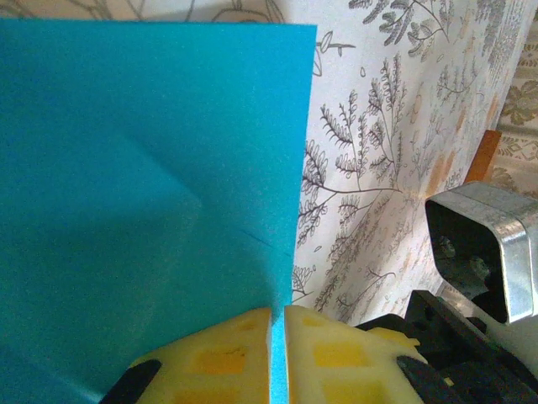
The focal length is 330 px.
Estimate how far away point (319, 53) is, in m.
0.082
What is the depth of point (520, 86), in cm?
52.2
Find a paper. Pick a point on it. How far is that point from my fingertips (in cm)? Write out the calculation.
Where the fingertips would meet: at (278, 322), depth: about 9.4 cm
Paper: at (143, 185), depth: about 5.2 cm
Ahead = object depth - fingertip depth = 5.2 - 9.4 = -4.2 cm
Right of the fingertips: about -2.2 cm
Down from the fingertips: about -3.7 cm
Distance = sqrt(ahead^2 + right^2 + down^2) = sqrt((-4.2)^2 + (-2.2)^2 + (-3.7)^2) = 6.0 cm
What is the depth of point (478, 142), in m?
0.387
